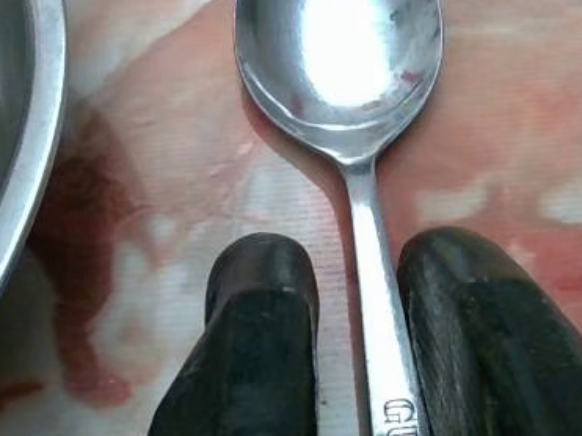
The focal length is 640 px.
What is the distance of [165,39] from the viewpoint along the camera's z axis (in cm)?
13.6

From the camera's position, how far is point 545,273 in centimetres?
10.9

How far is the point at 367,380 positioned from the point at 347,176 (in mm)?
36

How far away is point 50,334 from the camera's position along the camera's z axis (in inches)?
3.94

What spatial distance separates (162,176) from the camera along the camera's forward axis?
116mm

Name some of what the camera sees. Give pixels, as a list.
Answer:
- spoon (347,55)

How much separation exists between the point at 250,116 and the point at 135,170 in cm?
2.5

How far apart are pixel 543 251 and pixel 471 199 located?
1.5 centimetres

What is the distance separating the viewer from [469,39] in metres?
0.14

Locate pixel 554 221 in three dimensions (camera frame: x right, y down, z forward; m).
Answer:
(0.046, 0.001, 0.113)

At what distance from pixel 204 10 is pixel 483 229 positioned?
7.6 cm

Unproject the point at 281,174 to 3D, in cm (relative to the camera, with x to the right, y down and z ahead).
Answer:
(-0.2, -0.8, 11.7)

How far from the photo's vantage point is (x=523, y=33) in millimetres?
138

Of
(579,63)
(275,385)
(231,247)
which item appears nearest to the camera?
(275,385)

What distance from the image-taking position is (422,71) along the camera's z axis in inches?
4.92

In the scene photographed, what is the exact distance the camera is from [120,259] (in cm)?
10.7

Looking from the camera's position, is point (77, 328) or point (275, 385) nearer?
point (275, 385)

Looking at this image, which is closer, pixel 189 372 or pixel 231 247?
pixel 189 372
